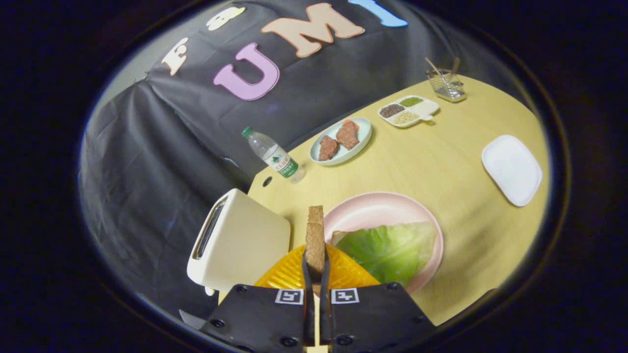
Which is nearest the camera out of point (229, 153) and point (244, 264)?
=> Point (244, 264).
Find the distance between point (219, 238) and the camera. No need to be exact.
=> 0.19m.
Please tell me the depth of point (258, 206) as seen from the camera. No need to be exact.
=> 0.29m.
